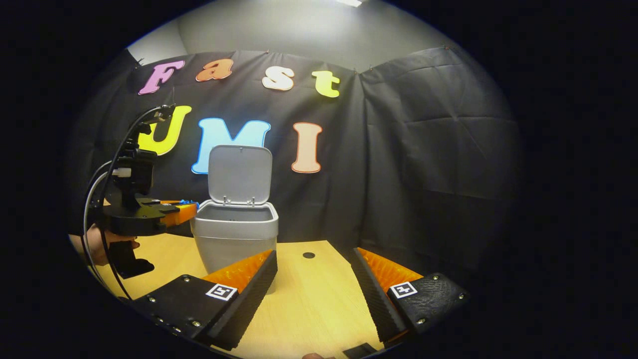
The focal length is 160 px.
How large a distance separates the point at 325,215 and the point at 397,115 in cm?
78.2

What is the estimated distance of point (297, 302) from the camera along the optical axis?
338 mm

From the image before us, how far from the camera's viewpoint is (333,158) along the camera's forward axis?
88.4 cm

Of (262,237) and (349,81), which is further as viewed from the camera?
(349,81)

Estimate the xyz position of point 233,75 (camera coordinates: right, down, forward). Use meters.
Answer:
(-0.472, -0.696, 0.605)

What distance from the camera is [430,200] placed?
62.2 centimetres

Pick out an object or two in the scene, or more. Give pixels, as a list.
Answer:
- wooden table (309,309)

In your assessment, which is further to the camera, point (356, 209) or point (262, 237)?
point (356, 209)

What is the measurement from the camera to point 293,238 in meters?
0.828

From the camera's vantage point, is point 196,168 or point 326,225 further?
point 326,225

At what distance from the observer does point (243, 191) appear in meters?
0.458

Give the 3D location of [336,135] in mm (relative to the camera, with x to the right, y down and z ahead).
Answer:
(121, -315, 880)

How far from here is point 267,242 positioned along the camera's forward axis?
323 mm

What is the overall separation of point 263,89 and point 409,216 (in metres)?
1.092

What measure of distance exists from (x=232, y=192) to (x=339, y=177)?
598mm

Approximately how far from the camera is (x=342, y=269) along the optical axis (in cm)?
55.4

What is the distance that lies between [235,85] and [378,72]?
0.982 m

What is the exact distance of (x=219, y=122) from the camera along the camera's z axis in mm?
612
